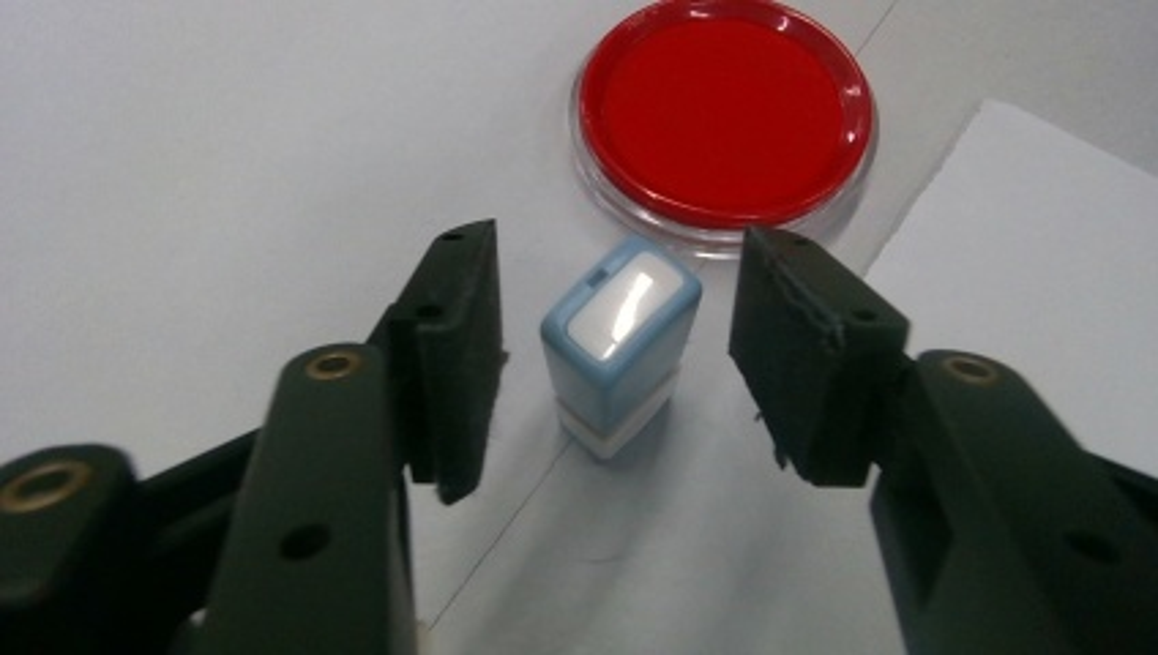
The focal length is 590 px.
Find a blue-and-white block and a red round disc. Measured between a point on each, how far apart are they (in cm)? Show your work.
Blue-and-white block: pixel (615, 326), depth ≈ 8.3 cm
Red round disc: pixel (725, 99), depth ≈ 15.5 cm
Offset in the image plane ≈ 6.8 cm
Depth offset = 15.5 - 8.3 = 7.2 cm
Straight-line distance = √(offset in the image plane² + depth offset²) = √(6.8² + 7.2²) = 9.9 cm
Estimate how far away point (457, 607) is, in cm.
12.4
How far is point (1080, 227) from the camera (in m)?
0.152
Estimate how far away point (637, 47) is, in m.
0.161
